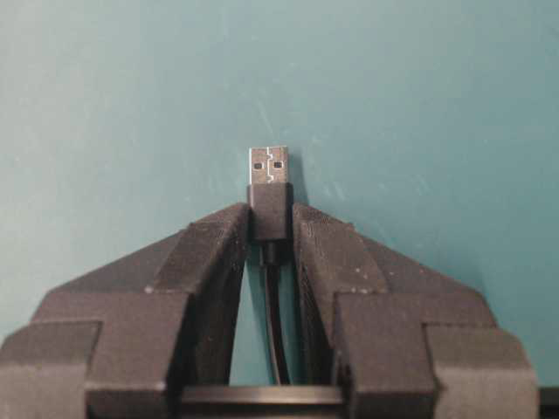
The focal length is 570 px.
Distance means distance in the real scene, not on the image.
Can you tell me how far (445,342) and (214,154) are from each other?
96mm

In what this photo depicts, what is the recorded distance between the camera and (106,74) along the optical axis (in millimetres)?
161

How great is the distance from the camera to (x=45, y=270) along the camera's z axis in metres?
0.158

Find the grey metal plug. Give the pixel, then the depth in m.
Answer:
(268, 165), 0.164 m

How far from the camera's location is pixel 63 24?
170 mm

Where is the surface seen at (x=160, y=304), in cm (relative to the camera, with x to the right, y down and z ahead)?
(-1.6, 1.2, 8.0)

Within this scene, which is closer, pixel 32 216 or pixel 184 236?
pixel 184 236

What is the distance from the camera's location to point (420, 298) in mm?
84

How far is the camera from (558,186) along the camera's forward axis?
13.9cm

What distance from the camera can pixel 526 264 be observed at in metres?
0.139

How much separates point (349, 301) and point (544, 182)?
0.081 metres

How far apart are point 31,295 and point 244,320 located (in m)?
0.060

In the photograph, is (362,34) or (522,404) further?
(362,34)

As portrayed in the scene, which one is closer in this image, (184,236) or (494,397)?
(494,397)

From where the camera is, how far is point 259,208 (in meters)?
0.162

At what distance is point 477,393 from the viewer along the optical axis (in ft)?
0.221

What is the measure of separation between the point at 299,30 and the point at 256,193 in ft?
0.153

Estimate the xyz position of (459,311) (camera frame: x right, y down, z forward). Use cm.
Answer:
(2.6, 1.3, 8.1)
